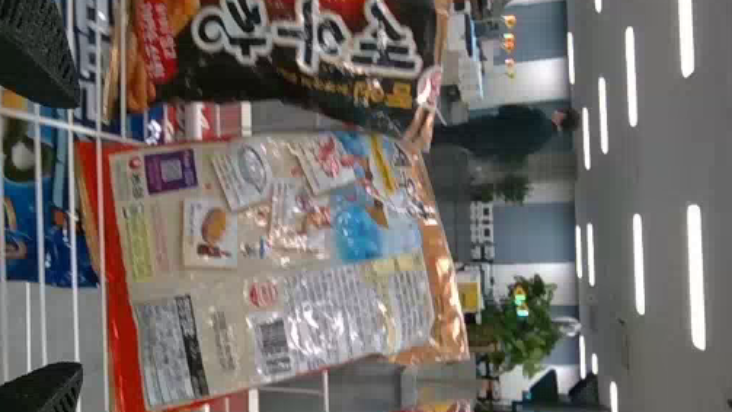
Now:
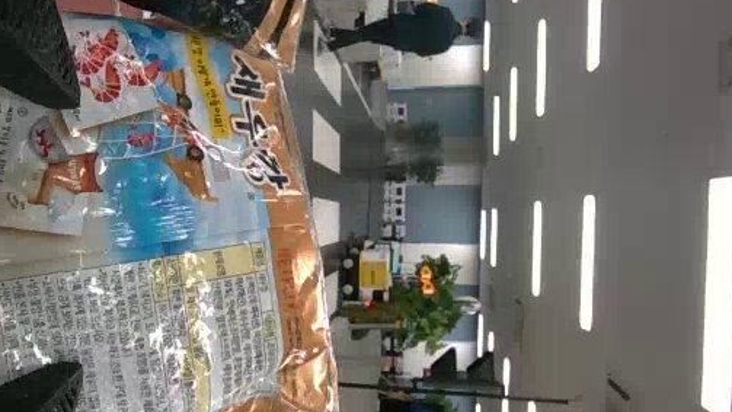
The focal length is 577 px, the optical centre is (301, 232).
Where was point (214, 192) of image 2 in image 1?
[390, 224]
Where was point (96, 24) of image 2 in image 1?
[321, 135]
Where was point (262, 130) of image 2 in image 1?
[412, 186]
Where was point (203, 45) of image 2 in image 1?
[377, 140]
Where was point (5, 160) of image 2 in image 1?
[285, 212]
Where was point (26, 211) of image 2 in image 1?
[296, 238]
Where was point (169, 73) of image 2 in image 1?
[361, 159]
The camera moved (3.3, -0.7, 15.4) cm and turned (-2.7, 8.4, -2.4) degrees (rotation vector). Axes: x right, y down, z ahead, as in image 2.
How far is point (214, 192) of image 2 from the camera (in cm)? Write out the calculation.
Match in image 1: (390, 224)
Lens distortion: small
With the camera's turn undone = (390, 224) rotated by (2.7, -8.4, 2.4) degrees = (306, 199)
Parallax in x = 306 − 214 = 92 px
Pixels from centre = 306 − 301 = 5 px
Depth = (focal length × move right − pixels from centre × move ahead) / parallax = (577 × 3.3 − 5 × 15.4) / 92 = (1904.1 − 77) / 92 = 1827.1 / 92 = 19.9 cm
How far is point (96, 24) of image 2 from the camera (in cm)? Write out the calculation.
Match in image 1: (321, 135)
Lens distortion: small
With the camera's turn undone = (321, 135) rotated by (2.7, -8.4, 2.4) degrees = (241, 105)
Parallax in x = 241 − 96 = 145 px
Pixels from centre = 241 − 301 = -60 px
Depth = (focal length × move right − pixels from centre × move ahead) / parallax = (577 × 3.3 − (-60) × 15.4) / 145 = (1904.1 − (-924)) / 145 = 2828.1 / 145 = 19.5 cm
